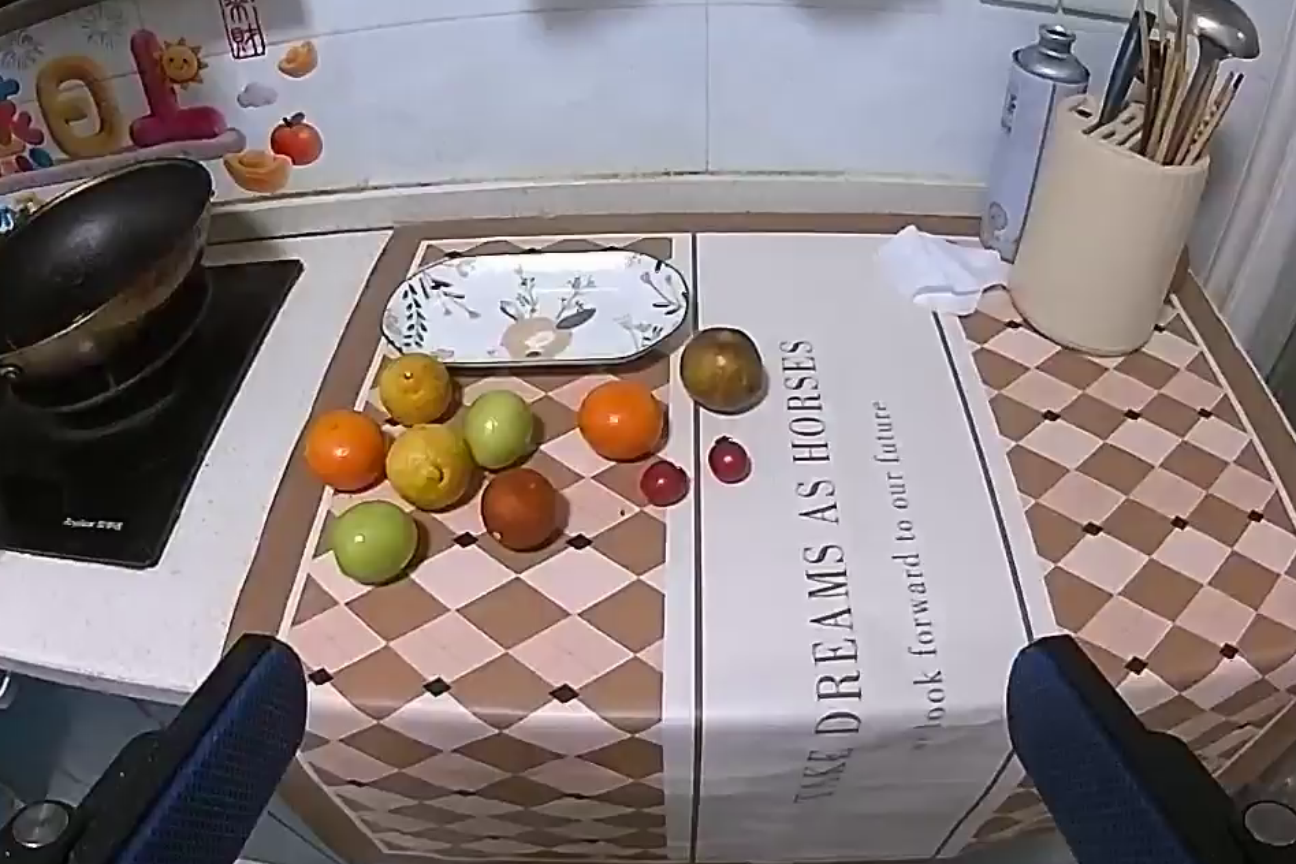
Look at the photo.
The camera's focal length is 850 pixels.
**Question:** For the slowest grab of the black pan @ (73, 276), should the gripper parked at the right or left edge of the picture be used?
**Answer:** right

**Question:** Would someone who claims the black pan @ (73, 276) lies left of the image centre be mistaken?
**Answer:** no

